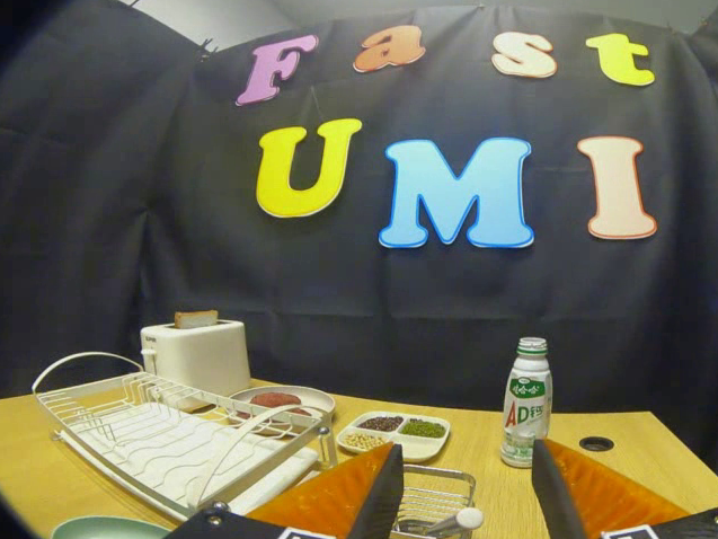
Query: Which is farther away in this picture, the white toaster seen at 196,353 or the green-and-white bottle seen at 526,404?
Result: It's the white toaster.
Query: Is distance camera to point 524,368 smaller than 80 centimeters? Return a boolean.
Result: True
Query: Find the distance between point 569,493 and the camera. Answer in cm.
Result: Somewhere near 7.9 centimeters.
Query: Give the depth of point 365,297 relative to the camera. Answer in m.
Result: Close to 0.837 meters.
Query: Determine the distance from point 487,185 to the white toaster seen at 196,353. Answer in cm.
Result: Roughly 71.1 centimeters.
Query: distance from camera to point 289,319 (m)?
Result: 0.897 meters.
